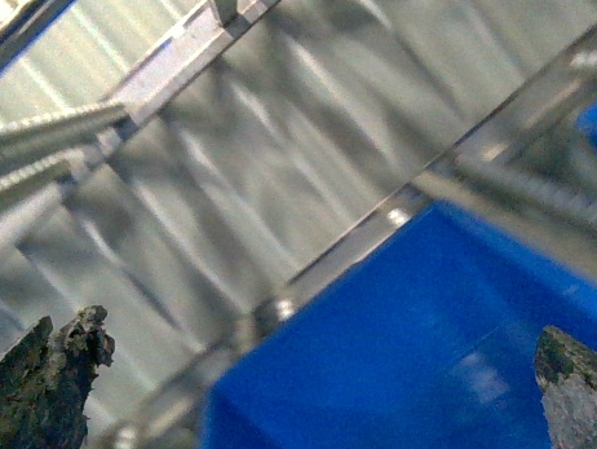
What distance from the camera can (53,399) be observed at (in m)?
0.078

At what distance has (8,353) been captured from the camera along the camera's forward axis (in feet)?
0.259

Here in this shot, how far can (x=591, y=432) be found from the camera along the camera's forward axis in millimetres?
85

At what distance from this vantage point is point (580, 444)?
0.088m

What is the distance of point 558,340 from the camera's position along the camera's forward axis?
3.72 inches

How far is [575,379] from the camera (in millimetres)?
89

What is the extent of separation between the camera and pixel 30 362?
7.9cm

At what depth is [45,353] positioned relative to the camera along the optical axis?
81 millimetres
